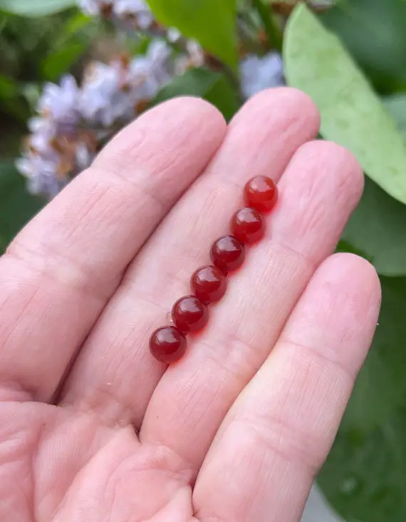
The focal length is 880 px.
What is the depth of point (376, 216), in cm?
16.7
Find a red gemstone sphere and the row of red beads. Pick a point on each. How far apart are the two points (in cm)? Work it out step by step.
Red gemstone sphere: pixel (209, 284), depth ≈ 15.6 cm
Row of red beads: pixel (215, 272), depth ≈ 15.7 cm
Gap across the image ≈ 0.2 cm
Depth gap = 15.7 - 15.6 = 0.1 cm
Straight-line distance = sqrt(gap across the image^2 + depth gap^2) = sqrt(0.2^2 + 0.1^2) = 0.2 cm
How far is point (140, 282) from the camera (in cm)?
15.9
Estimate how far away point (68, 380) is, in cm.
15.2
